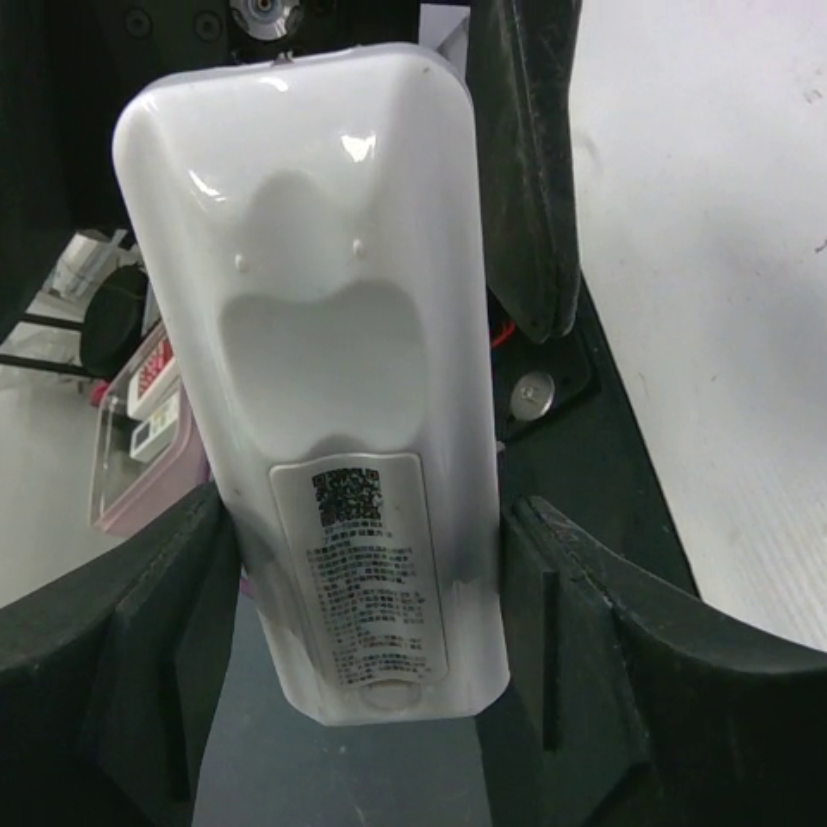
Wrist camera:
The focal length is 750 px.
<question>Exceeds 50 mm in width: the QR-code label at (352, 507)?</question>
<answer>No</answer>
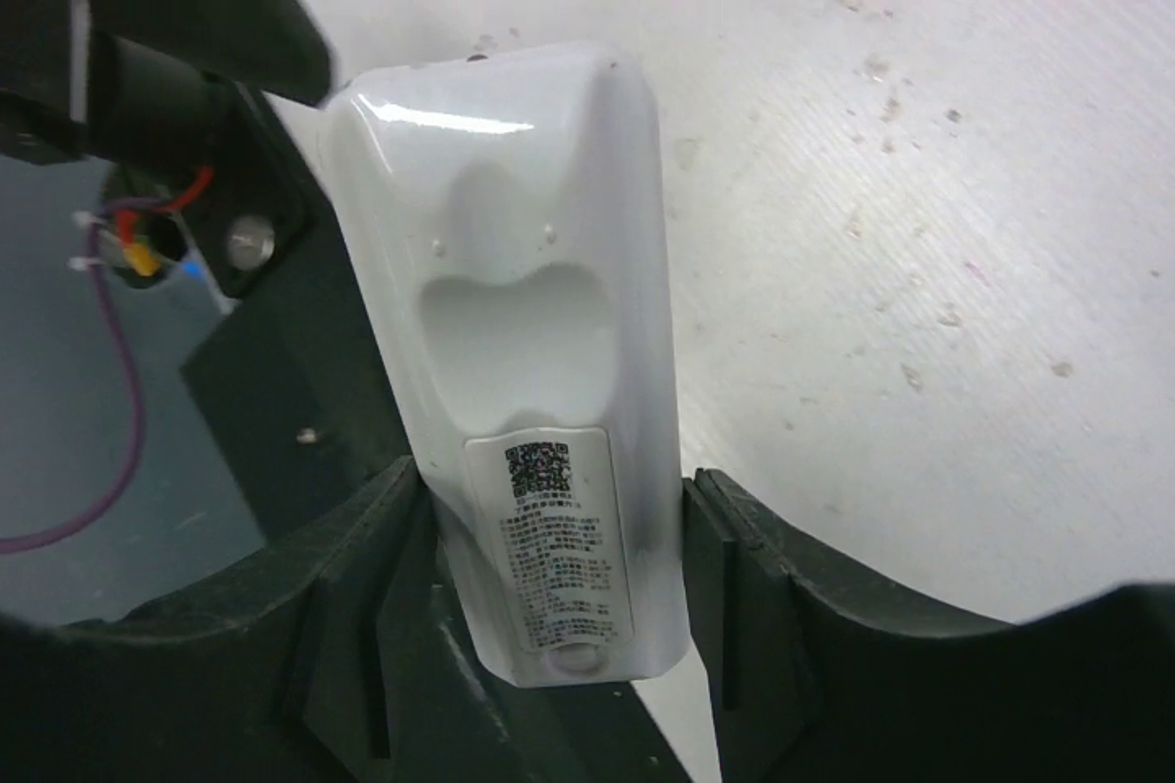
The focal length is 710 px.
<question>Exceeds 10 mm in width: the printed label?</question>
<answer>Yes</answer>
